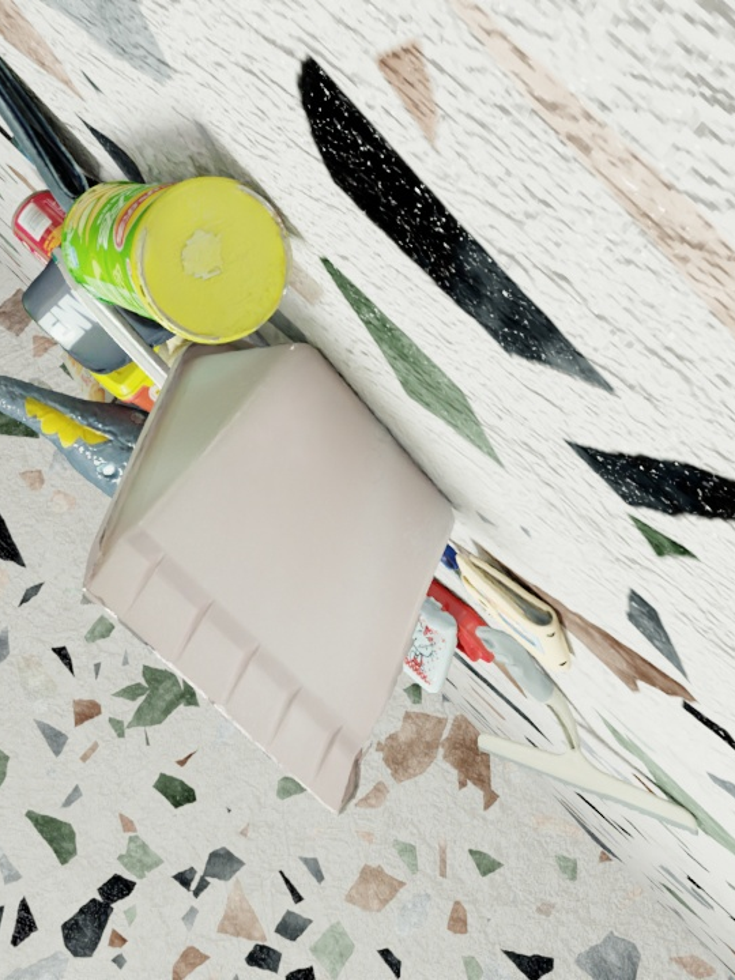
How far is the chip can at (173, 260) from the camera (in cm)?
63.5
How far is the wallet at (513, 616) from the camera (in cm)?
86.4
